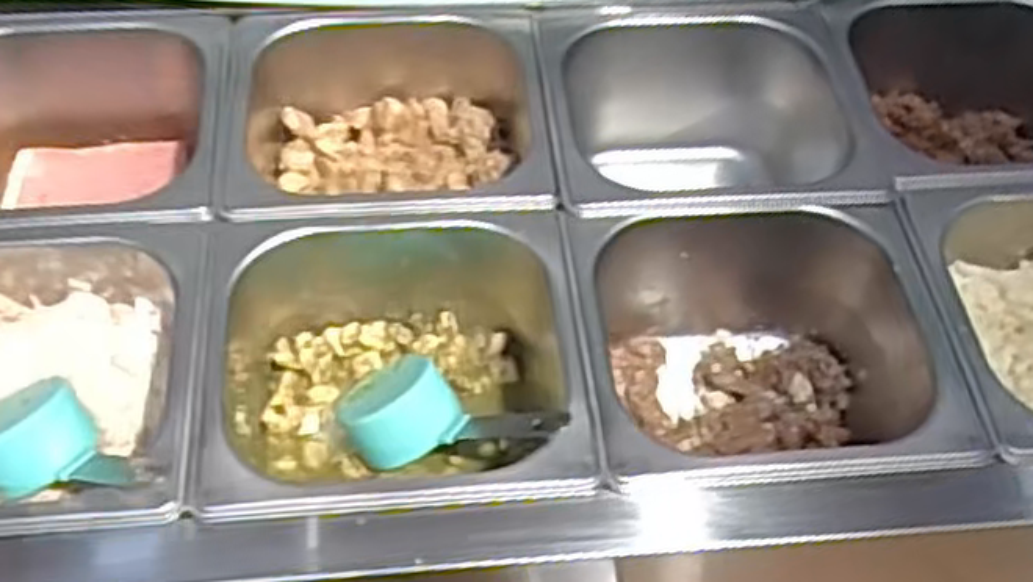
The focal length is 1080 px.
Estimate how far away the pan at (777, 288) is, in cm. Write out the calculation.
Edge pixels: (588, 372), (964, 375)
Real span ≈ 19.3 cm
Span in the image = √((964 − 588)² + (375 − 372)²) = 376 px
Distance = focal length × real span / span in the image = 1080 × 19.3 / 376 = 55.4 cm
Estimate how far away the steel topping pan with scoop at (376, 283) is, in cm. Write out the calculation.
Edge pixels: (203, 379), (585, 379)
Real span ≈ 18.6 cm
Span in the image = 585 − 203 = 382 px
Distance = focal length × real span / span in the image = 1080 × 18.6 / 382 = 52.6 cm
